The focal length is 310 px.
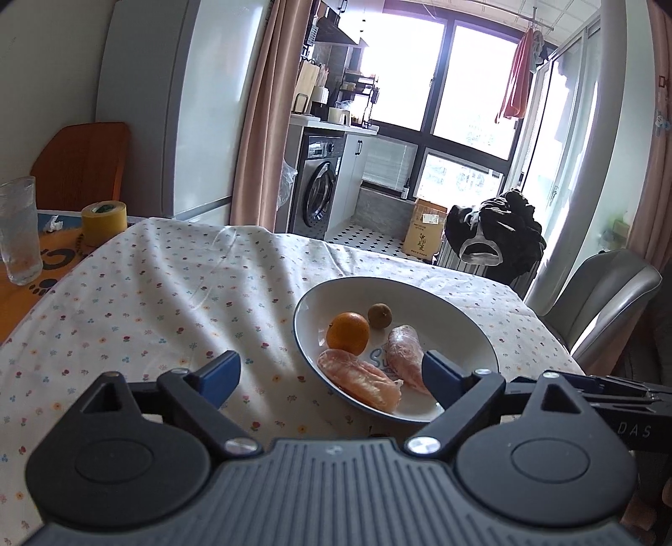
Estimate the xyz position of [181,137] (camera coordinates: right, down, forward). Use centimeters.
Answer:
(-45.9, -43.4, 79.9)

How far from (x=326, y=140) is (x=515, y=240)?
123.8 cm

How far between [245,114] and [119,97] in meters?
0.502

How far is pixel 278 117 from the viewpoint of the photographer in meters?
1.136

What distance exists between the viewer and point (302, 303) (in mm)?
299

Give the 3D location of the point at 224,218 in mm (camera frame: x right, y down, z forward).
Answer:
(-431, -246, 1179)

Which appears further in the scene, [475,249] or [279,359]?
[475,249]

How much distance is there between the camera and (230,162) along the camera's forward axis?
1.088m

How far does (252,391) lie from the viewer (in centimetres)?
23.5

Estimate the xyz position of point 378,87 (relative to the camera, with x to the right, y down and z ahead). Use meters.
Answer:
(0.410, -1.723, 2.391)

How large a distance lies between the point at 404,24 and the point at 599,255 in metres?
2.561

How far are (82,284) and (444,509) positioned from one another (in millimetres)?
401

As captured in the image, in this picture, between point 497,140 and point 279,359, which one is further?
point 497,140

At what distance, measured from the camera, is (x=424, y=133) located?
8.170 feet

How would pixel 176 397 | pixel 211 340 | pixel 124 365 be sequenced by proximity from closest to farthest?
pixel 176 397 → pixel 124 365 → pixel 211 340

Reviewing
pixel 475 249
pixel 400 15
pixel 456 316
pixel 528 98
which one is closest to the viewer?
pixel 456 316

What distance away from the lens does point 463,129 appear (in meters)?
2.333

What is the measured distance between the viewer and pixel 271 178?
1.267m

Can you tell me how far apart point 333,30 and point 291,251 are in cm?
192.0

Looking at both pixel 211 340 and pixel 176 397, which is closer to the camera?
pixel 176 397

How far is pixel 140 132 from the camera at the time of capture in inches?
31.61

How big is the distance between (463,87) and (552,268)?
193.6 cm

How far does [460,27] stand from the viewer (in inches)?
74.52
